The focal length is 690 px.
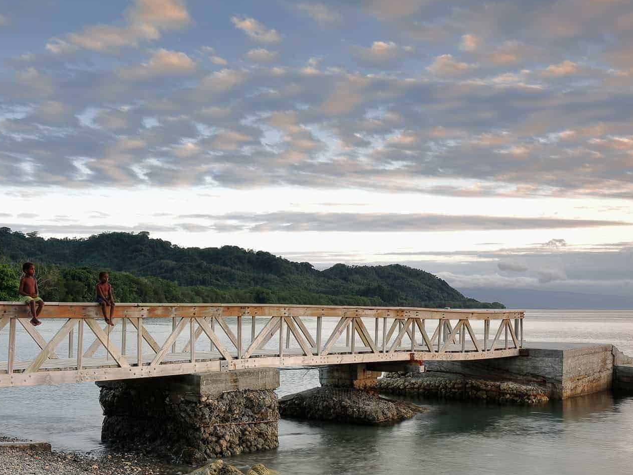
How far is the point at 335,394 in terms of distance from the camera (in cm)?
2075

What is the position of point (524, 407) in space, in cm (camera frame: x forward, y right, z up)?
(2482, 753, -616)

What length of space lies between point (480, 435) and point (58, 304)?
488 inches

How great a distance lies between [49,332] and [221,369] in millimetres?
56747

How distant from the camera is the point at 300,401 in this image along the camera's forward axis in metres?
21.2

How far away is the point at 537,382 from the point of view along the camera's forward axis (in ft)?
85.7

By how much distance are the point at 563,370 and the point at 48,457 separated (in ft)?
63.5

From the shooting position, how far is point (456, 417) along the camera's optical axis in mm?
22564

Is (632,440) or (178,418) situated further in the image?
(632,440)

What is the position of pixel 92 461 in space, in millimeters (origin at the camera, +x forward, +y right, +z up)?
(13683, -4540, -4529)

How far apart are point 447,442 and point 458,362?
29.1 feet

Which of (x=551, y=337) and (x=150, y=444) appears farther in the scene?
(x=551, y=337)

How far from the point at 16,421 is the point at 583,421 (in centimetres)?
1758

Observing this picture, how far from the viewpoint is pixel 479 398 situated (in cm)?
2586

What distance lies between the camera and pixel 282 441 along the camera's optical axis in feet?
57.0

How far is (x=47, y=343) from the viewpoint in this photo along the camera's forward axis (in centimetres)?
1318

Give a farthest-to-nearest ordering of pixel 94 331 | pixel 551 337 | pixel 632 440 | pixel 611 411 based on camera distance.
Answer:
pixel 551 337 → pixel 611 411 → pixel 632 440 → pixel 94 331

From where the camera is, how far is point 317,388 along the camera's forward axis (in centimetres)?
2154

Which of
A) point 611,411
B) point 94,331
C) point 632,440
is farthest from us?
point 611,411

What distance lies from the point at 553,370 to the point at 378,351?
914 centimetres

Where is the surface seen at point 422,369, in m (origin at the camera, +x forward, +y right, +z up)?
(21.59, 3.35, -4.18)

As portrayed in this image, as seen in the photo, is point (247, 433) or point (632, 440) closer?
point (247, 433)

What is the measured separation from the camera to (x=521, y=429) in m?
20.8
